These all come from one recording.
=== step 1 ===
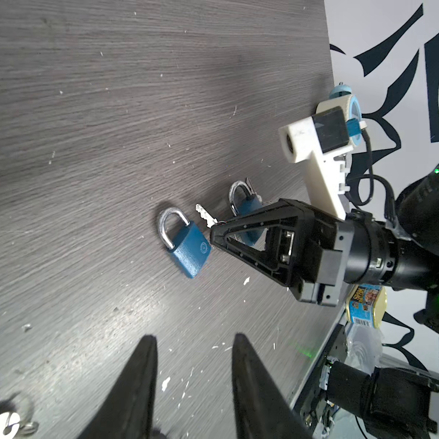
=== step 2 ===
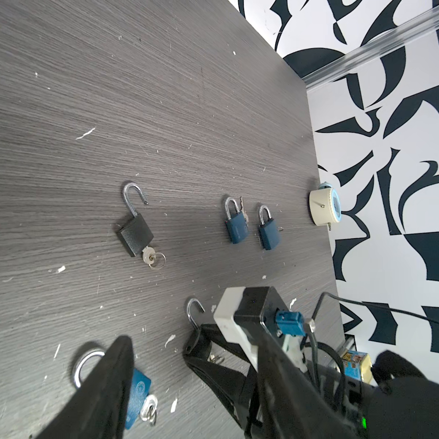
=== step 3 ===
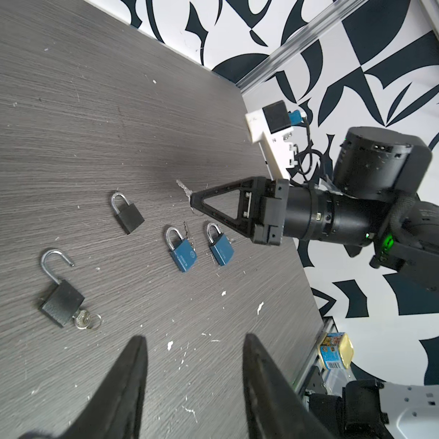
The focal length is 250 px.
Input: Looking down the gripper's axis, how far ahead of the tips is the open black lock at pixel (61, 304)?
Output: Approximately 4.4 in.
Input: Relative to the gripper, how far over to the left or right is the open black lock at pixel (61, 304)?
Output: 4.8 in to the left to line up with the open black lock at pixel (61, 304).
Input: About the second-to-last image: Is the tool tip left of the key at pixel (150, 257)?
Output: no
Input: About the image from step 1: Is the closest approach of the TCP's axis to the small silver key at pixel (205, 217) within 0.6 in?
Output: no
